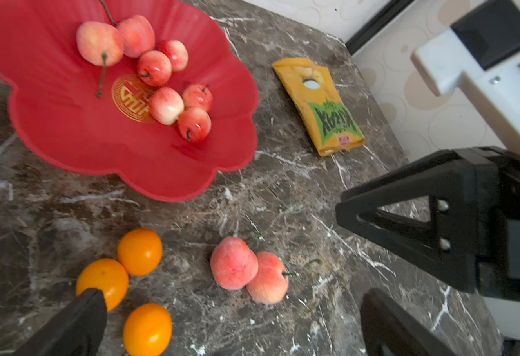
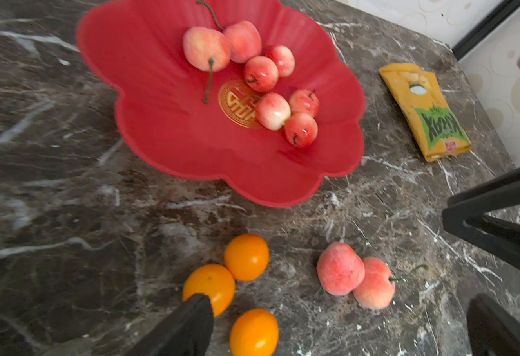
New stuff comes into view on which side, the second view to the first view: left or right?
right

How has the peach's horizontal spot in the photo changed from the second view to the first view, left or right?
left

